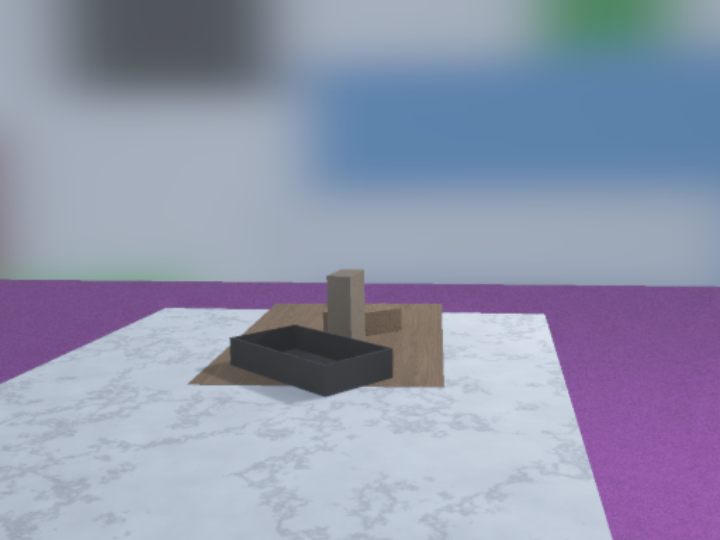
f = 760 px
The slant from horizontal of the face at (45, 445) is 0°.
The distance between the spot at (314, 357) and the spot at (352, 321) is 8.1 cm.
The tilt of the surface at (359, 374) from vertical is 0°.
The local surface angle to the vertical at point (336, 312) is 0°.
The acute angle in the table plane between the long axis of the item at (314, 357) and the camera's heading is 42°.
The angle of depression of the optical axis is 8°.
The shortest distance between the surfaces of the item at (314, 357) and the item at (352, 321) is 2.6 cm.
